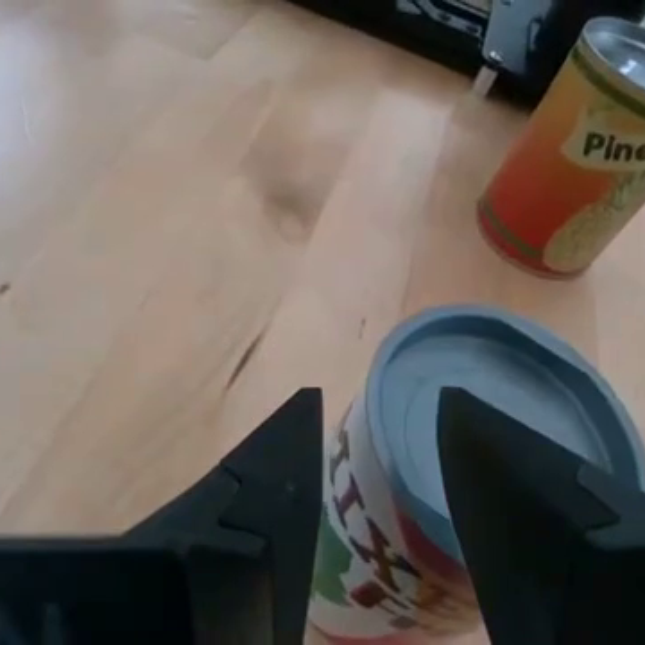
my fingertips and the can at (635, 101), less than 10 centimeters apart? (yes/no) -> No.
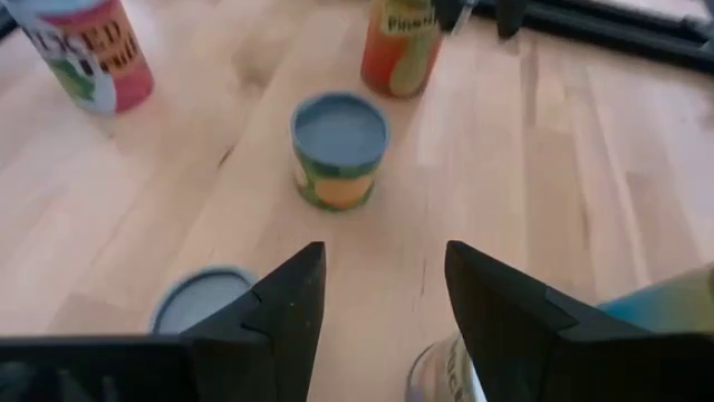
my fingertips and the pineapple can at (403, 45), less than 9.7 centimeters apart? (yes/no) -> No.
